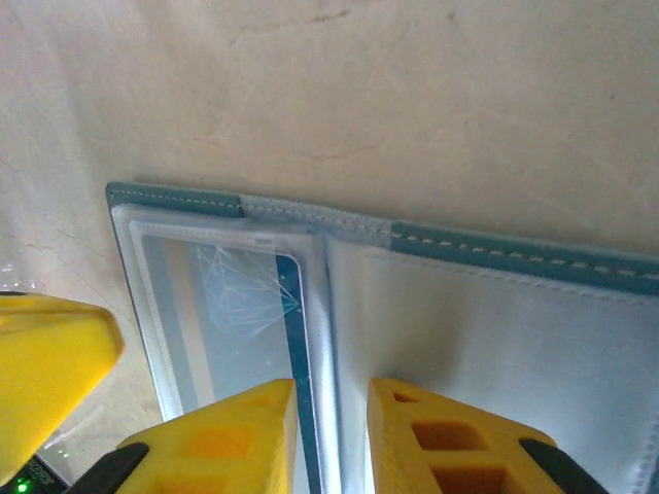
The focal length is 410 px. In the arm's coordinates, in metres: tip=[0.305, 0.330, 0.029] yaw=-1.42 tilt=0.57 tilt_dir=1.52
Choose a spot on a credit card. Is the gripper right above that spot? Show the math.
Credit card: pixel (243, 310)
Going straight down, the gripper lands at: (356, 371)
Error right in the image ≈ -0.036 m
Error up in the image ≈ 0.008 m
Image right, in the arm's axes = (cos(yaw), sin(yaw)) = (cos(-1.42), sin(-1.42)) = (0.150, -0.989)
Image up, in the arm's axes = (-sin(yaw), cos(yaw)) = (0.989, 0.150)
Move = error right * image right + error up * image up = -0.036 * (0.150, -0.989) + 0.008 * (0.989, 0.150) = (0.003, 0.037) m
Goal = tip + move = (0.305, 0.330) + (0.003, 0.037) = (0.308, 0.367) m
Distance to move = sqrt(0.003^2 + 0.037^2) = 0.037 m
Lined up (within 0.02 m)? 0.037 >= 0.02, so no
